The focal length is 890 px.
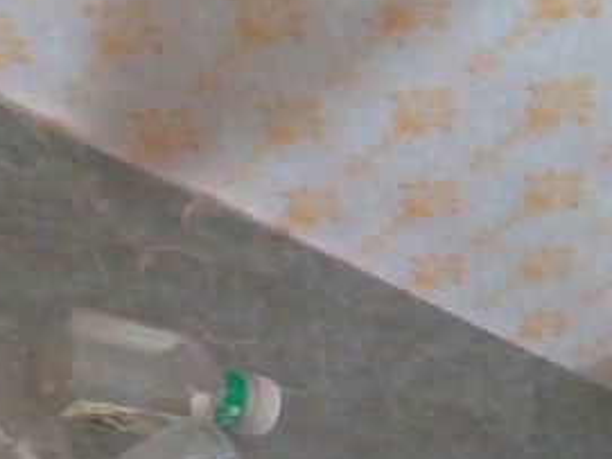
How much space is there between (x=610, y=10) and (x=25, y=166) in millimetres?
399

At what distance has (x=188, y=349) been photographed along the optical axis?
0.552 m

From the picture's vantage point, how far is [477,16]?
24.29 inches

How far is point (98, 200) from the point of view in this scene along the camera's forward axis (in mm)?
642

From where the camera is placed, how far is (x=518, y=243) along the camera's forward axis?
0.795 metres

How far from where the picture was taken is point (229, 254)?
2.309 feet

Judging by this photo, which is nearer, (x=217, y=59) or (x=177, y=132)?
(x=217, y=59)

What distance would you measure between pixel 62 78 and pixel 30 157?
2.39 inches

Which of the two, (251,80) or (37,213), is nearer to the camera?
(37,213)

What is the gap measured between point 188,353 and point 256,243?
7.69 inches

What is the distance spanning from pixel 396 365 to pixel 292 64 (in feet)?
0.913

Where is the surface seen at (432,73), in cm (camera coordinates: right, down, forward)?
(8.5, -10.6, 65.1)

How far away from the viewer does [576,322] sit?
2.921ft

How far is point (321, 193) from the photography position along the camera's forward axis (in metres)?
0.736

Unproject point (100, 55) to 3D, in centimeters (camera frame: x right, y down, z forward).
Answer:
(-14.3, -12.0, 61.7)

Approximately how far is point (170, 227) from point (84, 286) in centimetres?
10.6

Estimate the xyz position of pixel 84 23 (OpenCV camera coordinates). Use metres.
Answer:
(-0.149, -0.137, 0.597)

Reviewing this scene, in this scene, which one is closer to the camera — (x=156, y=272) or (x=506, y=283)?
(x=156, y=272)

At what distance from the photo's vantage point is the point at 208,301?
0.660m

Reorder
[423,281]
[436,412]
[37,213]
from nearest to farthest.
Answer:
[37,213]
[436,412]
[423,281]

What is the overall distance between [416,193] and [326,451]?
0.222m

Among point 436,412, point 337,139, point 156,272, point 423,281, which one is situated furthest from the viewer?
point 423,281

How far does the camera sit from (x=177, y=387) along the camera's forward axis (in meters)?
0.535
